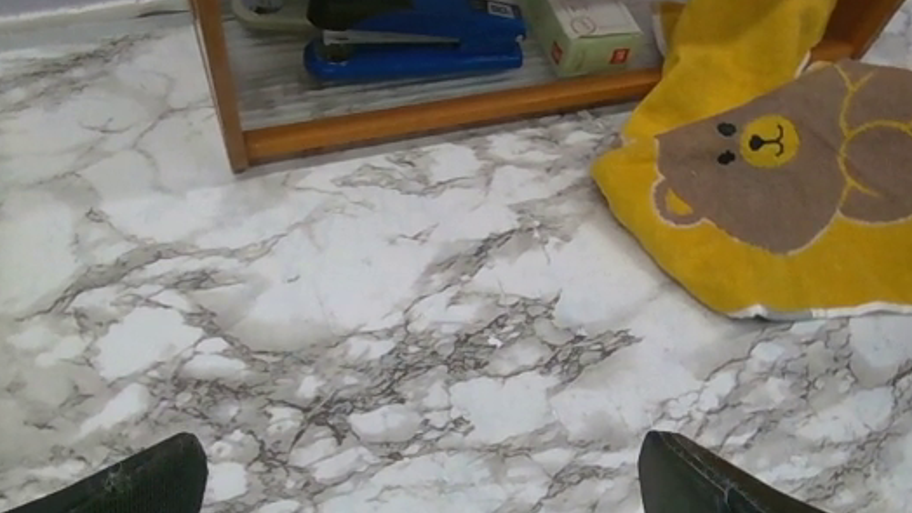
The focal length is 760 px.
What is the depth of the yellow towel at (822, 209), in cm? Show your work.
Real size ≈ 24.9 cm
Edges: (674, 28), (905, 309)
Size in the image = √((905 − 674)² + (309 − 28)²) = 364 px
Depth = focal length × real size / size in the image = 760 × 24.9 / 364 = 52.0 cm
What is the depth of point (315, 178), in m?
0.493
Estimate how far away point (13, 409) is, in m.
0.400
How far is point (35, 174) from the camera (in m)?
0.468
